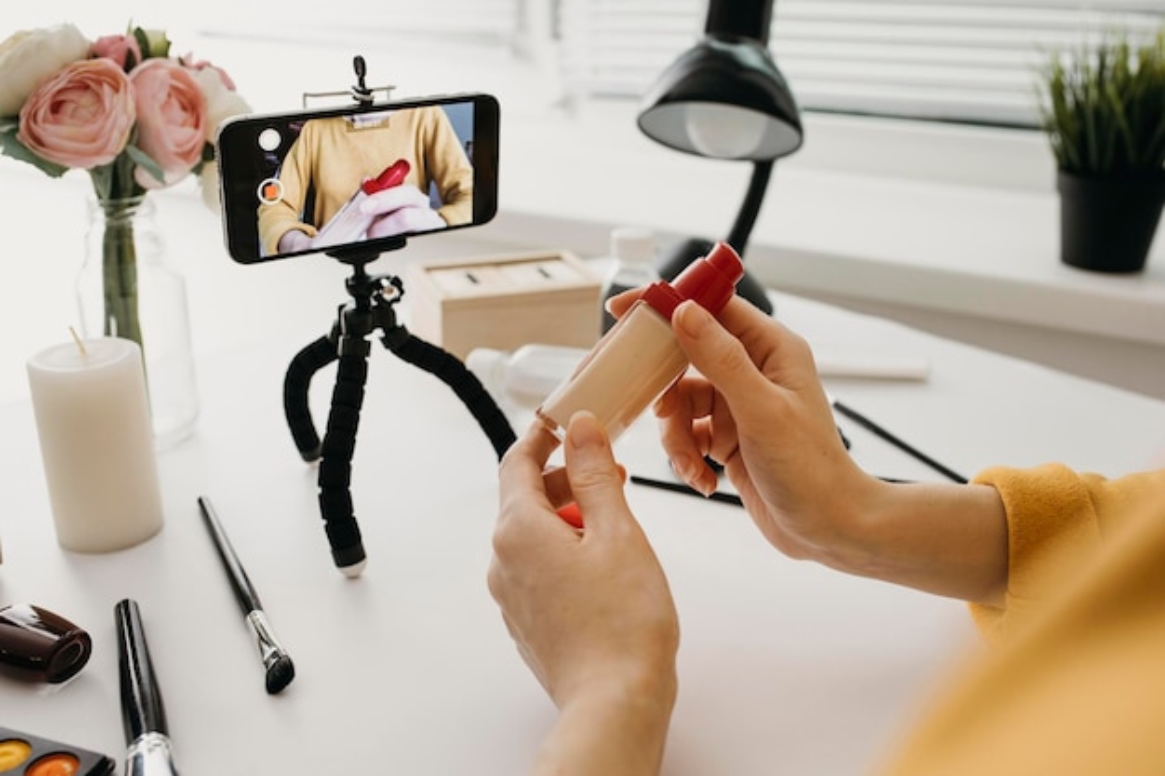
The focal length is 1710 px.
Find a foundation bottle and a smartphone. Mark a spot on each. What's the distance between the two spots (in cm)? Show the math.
Foundation bottle: at (642, 348), depth ~ 79.2 cm
Smartphone: at (358, 175), depth ~ 83.0 cm
Offset across the image ~ 16.1 cm
Depth offset = 83.0 - 79.2 = 3.8 cm
Distance = sqrt(offset across the image**2 + depth offset**2) = sqrt(16.1**2 + 3.8**2) = 16.5 cm
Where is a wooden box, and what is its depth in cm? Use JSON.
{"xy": [505, 302], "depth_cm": 107.0}
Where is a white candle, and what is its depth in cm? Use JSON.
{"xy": [95, 443], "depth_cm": 86.4}
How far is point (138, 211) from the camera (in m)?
0.953
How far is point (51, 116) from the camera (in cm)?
87.9
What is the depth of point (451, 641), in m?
0.820
